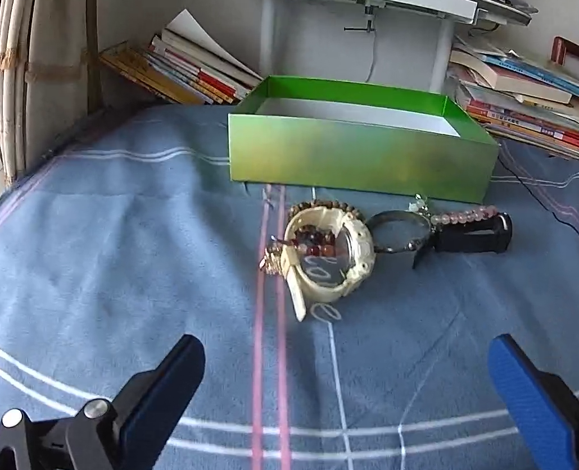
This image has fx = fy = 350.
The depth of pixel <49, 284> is 22.9 cm.
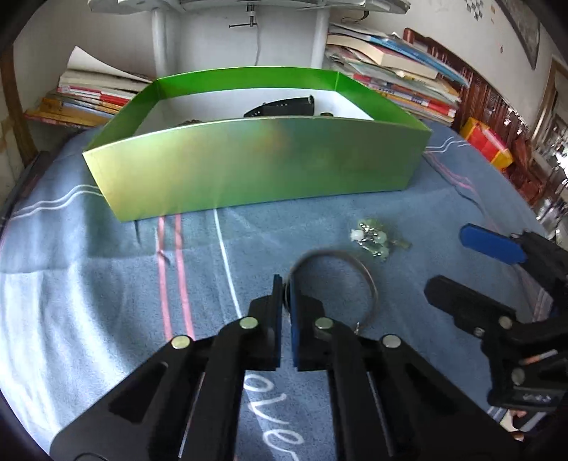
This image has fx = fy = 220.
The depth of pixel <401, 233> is 16.6 cm.
